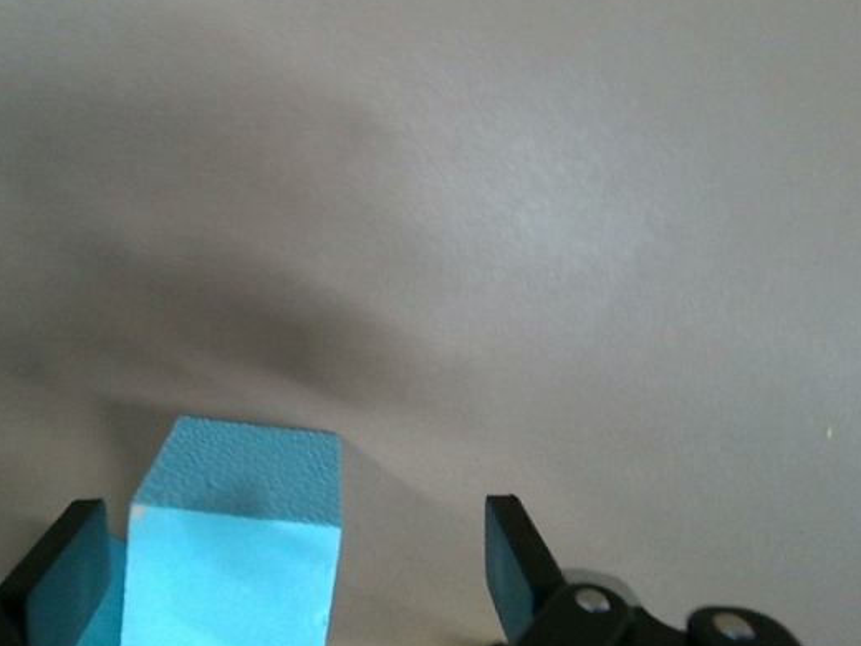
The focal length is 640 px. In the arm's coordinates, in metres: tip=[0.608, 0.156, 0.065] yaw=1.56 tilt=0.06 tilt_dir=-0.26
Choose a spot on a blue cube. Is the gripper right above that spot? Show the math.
Blue cube: at (239, 549)
Spot straight below the gripper: (310, 404)
Offset right in the image ≈ -0.018 m
Offset up in the image ≈ -0.021 m
Image right, in the arm's axes = (cos(yaw), sin(yaw)) = (cos(1.56), sin(1.56)) = (0.011, 1.000)
Image up, in the arm's axes = (-sin(yaw), cos(yaw)) = (-1.000, 0.011)
Move = offset right × image right + offset up × image up = -0.018 × (0.011, 1.000) + (-0.021) × (-1.000, 0.011) = (0.021, -0.018) m
New position = tip + move = (0.608, 0.156) + (0.021, -0.018) = (0.629, 0.138) m
Length of the move = √(0.021² + (-0.018)²) = 0.028 m
Lined up (within 0.02 m)? 0.028 ≥ 0.02, so no
